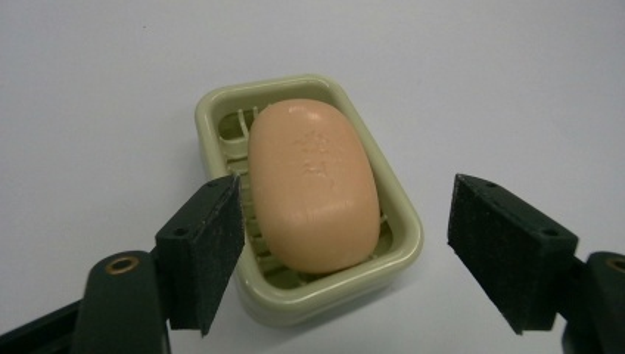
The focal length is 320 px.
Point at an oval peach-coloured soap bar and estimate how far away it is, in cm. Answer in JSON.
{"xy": [311, 174], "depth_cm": 13.9}
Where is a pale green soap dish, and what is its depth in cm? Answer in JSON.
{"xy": [285, 295], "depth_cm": 12.4}
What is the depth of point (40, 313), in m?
0.136
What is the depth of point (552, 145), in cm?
23.3
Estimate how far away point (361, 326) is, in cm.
15.1
